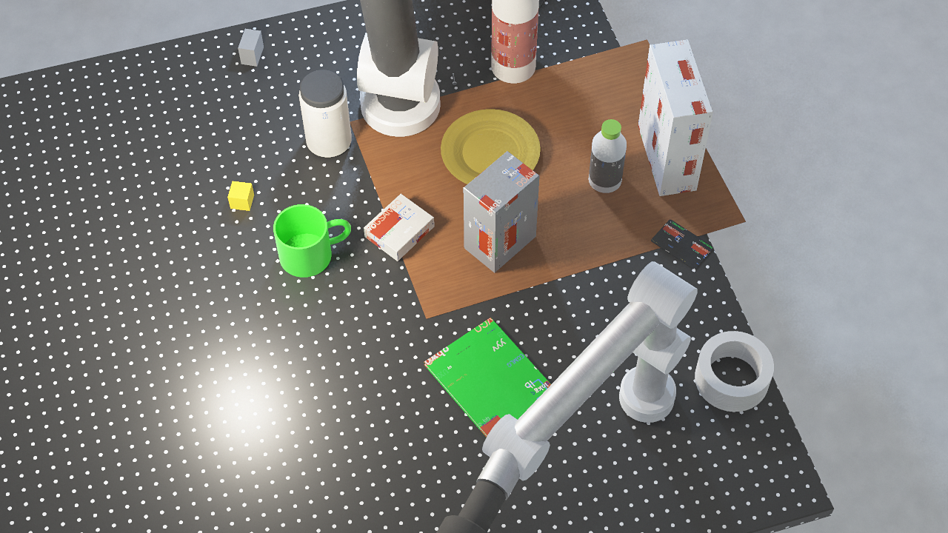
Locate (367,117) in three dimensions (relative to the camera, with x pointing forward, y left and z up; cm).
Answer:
(250.8, 17.6, 24.7)

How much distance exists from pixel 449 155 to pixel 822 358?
112.3 cm

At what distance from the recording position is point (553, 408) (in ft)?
6.55

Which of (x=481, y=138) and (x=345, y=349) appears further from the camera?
(x=481, y=138)

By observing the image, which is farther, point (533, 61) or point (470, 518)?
point (533, 61)

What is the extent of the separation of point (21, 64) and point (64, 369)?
156.8cm

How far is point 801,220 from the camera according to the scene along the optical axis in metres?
3.39

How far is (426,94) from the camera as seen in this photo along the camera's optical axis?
96.74 inches

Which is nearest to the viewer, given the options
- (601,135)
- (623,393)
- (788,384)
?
(623,393)

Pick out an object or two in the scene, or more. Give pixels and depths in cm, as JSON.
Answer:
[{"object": "card", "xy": [682, 243], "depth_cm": 239.9}, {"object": "box", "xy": [399, 227], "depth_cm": 238.5}]

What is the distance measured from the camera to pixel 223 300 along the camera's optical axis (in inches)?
92.43

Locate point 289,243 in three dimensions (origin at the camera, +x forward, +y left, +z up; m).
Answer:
(2.399, 0.292, 0.037)

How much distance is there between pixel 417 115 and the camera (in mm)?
2494

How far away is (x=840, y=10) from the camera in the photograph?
372.1 cm

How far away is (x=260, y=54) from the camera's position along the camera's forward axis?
102.60 inches

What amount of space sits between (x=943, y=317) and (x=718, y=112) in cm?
70.9

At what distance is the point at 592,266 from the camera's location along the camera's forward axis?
2.38m

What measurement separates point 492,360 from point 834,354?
118.2 centimetres
